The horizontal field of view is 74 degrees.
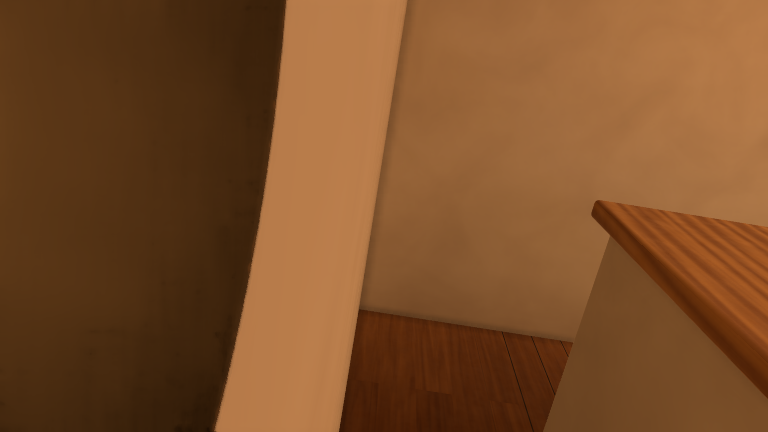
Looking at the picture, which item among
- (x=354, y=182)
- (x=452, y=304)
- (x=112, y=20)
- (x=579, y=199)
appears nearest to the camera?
(x=354, y=182)

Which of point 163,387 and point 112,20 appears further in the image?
point 163,387

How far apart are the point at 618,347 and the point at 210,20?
118.4 cm

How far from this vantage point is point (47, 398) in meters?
0.15

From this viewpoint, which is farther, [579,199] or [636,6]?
[579,199]

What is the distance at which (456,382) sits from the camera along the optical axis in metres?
2.00

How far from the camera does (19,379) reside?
0.13 metres

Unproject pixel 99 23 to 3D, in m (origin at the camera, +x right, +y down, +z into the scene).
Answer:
(-0.079, -0.054, 0.143)

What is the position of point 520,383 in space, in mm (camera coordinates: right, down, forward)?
(549, 674, 2055)

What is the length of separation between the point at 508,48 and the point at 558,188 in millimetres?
614

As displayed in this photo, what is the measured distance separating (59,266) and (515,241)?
7.217ft

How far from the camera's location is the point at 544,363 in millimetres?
2210

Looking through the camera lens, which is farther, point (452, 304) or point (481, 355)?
point (452, 304)

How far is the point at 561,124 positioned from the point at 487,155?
314mm

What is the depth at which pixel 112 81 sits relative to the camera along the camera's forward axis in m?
0.15

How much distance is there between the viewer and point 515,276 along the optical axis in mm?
2296

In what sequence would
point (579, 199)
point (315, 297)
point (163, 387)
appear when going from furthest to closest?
point (579, 199), point (163, 387), point (315, 297)

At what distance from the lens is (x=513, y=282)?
7.570ft

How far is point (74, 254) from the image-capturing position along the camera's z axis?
0.487 feet

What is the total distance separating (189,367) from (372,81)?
228 millimetres

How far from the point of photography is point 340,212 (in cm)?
6.4

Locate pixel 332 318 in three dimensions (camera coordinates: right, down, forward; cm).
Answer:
(-0.9, 1.7, 8.6)

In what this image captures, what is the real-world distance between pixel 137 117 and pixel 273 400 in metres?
0.17
